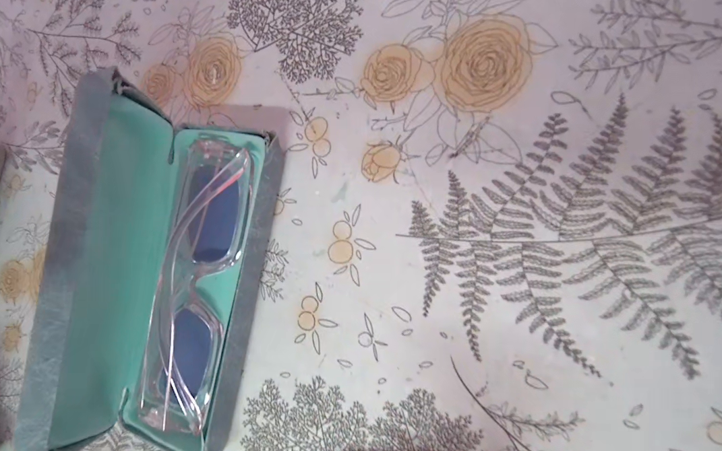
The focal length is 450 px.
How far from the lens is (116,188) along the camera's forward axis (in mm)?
201

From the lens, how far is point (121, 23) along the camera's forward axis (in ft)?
0.992

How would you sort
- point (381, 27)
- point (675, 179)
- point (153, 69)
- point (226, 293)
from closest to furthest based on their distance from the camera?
point (675, 179) → point (226, 293) → point (381, 27) → point (153, 69)

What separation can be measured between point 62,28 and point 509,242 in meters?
0.332

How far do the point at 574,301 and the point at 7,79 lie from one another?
1.331ft

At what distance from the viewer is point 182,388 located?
22.0cm

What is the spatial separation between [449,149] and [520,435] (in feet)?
0.401

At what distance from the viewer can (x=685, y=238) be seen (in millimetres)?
193

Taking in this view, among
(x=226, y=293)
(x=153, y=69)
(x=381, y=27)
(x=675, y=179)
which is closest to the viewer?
(x=675, y=179)

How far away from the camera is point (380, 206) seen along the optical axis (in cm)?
22.9

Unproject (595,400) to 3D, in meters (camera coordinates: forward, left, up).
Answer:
(0.189, -0.093, -0.066)

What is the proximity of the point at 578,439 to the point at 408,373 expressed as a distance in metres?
0.071

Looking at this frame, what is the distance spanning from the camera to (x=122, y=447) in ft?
0.813

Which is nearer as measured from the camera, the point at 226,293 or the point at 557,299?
the point at 557,299

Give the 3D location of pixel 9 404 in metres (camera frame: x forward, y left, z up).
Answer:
(0.279, 0.250, -0.118)

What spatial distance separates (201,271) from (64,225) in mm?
69

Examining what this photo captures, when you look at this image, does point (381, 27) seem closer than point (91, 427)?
No

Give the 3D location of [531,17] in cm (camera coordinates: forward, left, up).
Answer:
(22.6, -7.2, 8.3)

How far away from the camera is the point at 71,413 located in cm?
18.3

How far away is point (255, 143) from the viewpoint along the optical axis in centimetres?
23.6

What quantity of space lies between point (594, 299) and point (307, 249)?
12.9 cm

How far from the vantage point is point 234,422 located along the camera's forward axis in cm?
23.1
